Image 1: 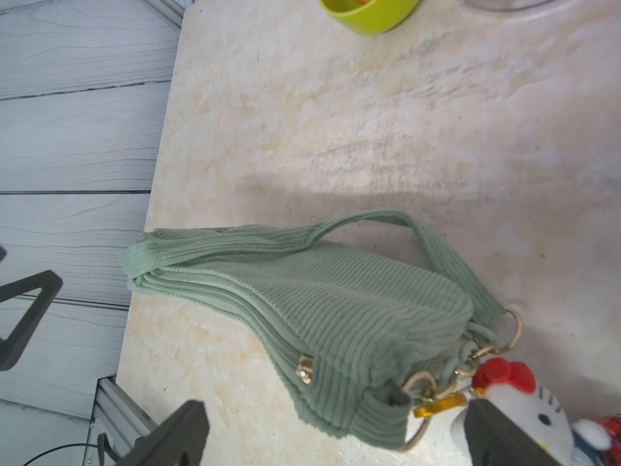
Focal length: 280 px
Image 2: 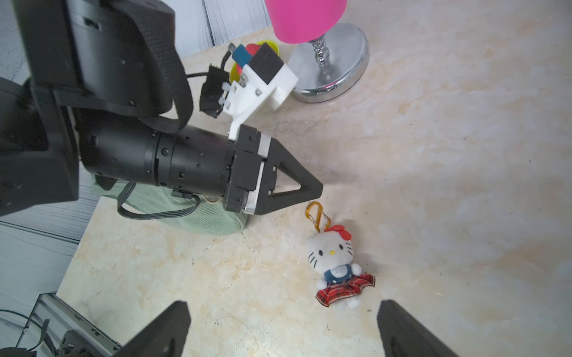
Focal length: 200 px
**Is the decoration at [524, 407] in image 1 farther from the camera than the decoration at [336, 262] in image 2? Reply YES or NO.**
NO

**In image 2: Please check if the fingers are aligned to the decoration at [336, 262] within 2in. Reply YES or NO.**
NO

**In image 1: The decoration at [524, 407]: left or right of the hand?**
Right

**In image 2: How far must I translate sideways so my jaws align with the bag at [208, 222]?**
Left 4.3in

